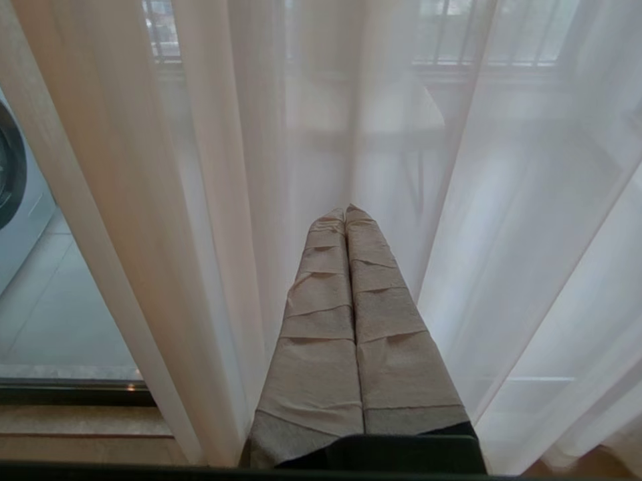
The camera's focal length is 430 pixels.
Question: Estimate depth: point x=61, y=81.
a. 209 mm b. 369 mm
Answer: b.

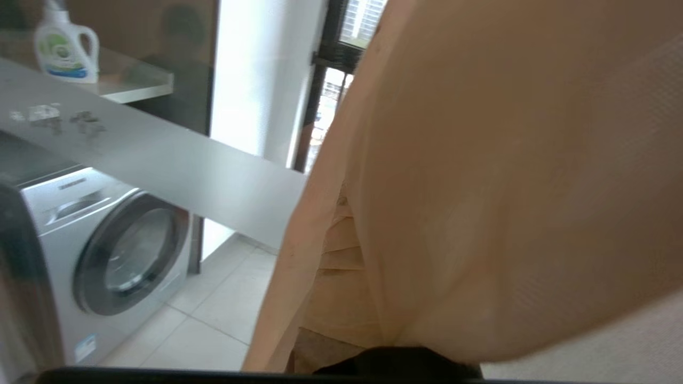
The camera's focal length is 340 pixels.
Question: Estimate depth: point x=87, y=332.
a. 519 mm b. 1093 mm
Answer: b.

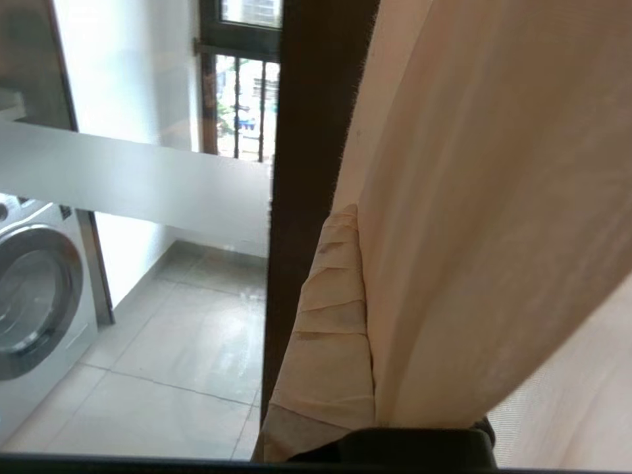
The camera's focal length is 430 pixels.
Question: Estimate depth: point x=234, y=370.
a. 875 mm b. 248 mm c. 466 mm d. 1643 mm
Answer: d.

